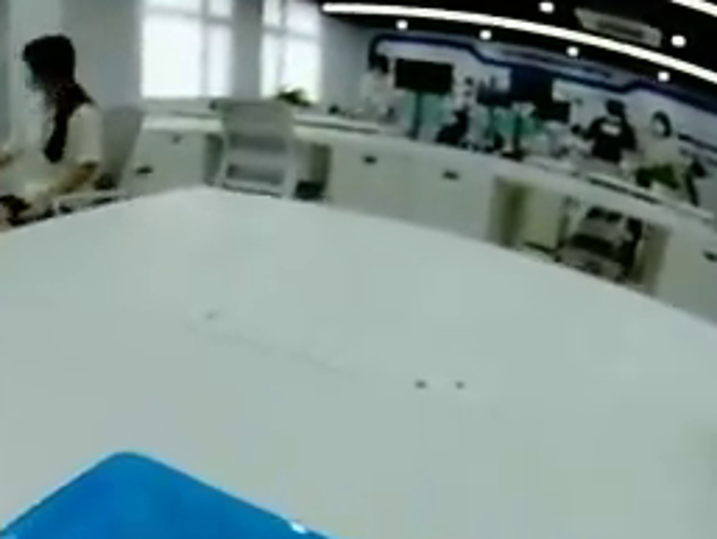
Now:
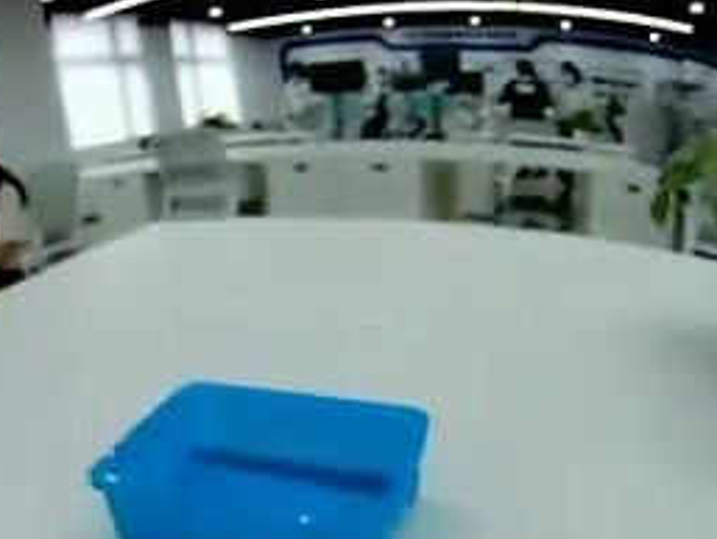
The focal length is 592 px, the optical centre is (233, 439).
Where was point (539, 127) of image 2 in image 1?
[617, 170]
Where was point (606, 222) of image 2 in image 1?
[674, 284]
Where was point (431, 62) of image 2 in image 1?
[521, 83]
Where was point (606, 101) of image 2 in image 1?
[689, 161]
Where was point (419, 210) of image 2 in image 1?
[485, 230]
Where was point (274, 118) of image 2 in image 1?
[352, 105]
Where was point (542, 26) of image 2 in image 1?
[640, 72]
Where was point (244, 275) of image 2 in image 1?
[274, 271]
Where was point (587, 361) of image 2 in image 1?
[684, 498]
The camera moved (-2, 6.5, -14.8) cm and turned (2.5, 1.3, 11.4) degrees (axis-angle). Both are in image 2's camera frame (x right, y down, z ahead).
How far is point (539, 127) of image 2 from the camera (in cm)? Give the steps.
In image 1: (617, 170)
Lens distortion: too large to triangulate
Depth by eye ≈ 401.5 cm
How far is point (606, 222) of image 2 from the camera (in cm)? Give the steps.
In image 1: (674, 284)
Lens distortion: too large to triangulate
Depth by eye ≈ 201.3 cm
